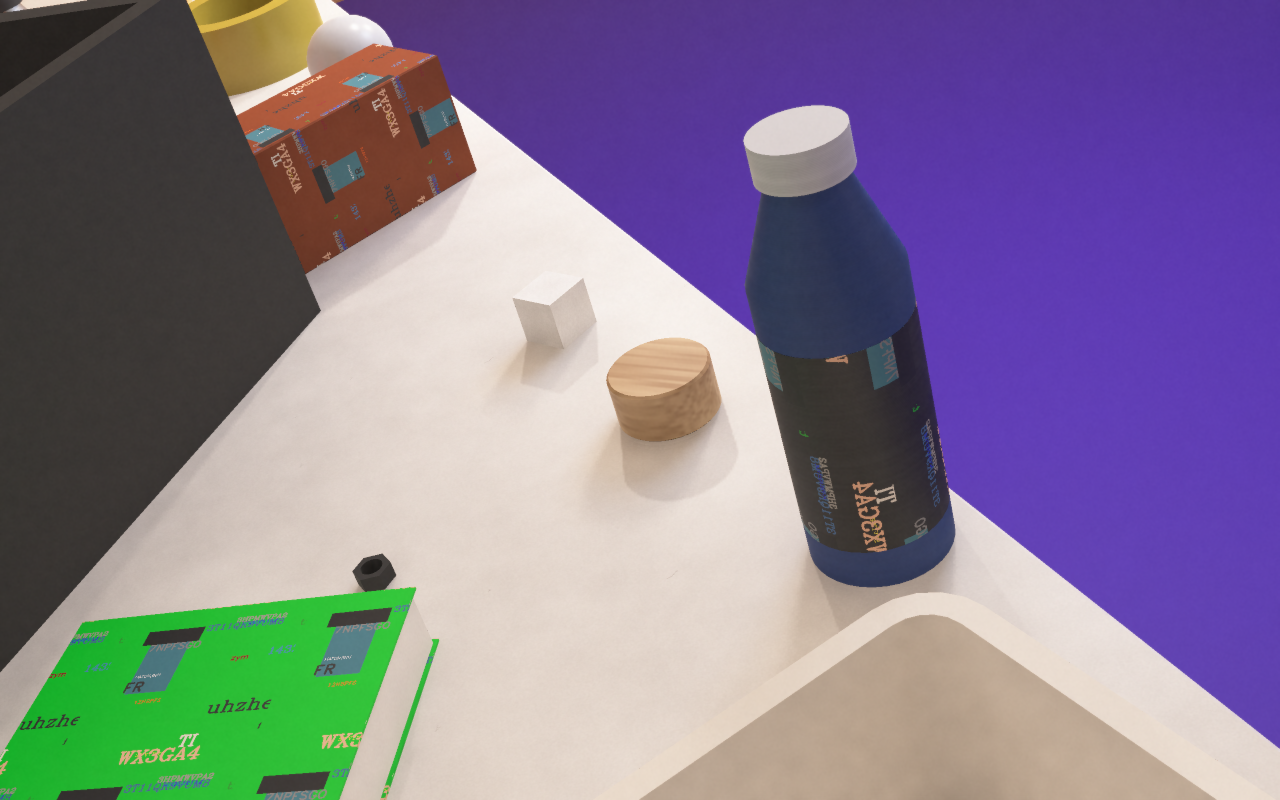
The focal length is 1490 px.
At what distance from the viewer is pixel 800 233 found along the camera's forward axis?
418mm

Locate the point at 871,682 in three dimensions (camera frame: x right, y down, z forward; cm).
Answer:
(5.7, 7.0, 36.6)

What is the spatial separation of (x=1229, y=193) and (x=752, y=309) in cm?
154.7

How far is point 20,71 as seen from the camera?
0.695 m

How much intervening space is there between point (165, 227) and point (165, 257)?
0.013m

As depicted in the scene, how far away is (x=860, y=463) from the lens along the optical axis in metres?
0.451

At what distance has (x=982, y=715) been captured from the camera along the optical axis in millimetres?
372

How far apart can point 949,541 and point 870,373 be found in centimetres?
8.1

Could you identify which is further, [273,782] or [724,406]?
[724,406]

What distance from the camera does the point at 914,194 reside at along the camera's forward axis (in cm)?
200.7

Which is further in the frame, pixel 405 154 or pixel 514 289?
pixel 405 154

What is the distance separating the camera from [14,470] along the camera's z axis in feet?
1.863

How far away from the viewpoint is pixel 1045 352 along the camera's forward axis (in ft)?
5.372

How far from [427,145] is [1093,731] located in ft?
1.869

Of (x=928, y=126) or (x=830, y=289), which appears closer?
(x=830, y=289)

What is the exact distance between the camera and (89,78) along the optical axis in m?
0.603

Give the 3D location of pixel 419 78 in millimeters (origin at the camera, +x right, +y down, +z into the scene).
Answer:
(-118, -172, 796)
